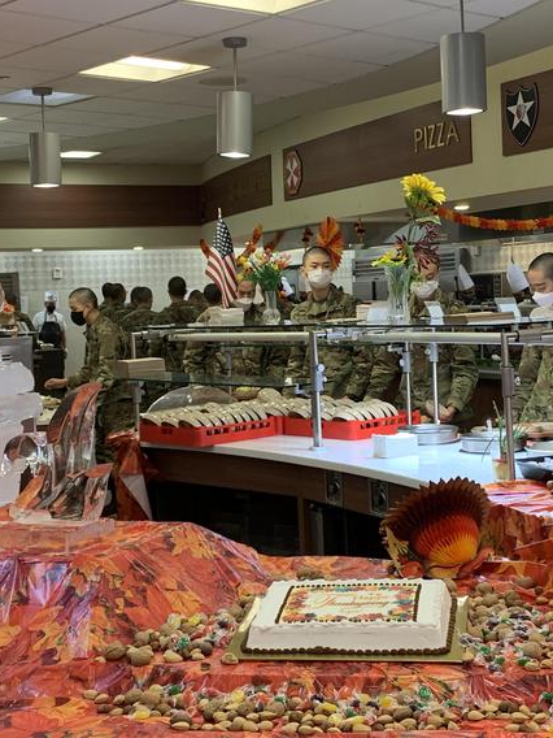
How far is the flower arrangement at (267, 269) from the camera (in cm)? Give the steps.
Endpoints: (239, 265), (290, 265)
Real size ≈ 29.5 cm
Size in pixels = 290 − 239 = 51 px
Focal length ≈ 1100 px
Distance = focal length × real size / size in pixels = 1100 × 29.5 / 51 = 636.3 cm
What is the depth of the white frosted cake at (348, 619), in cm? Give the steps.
Endpoints: (251, 617), (452, 617)
Real size ≈ 37.1 cm
Size in pixels = 452 − 251 = 201 px
Distance = focal length × real size / size in pixels = 1100 × 37.1 / 201 = 203.0 cm
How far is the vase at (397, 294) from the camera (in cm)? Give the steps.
Endpoints: (398, 266), (403, 322)
Real size ≈ 25.7 cm
Size in pixels = √((403 − 398)² + (322 − 266)²) = 56 px
Distance = focal length × real size / size in pixels = 1100 × 25.7 / 56 = 504.8 cm
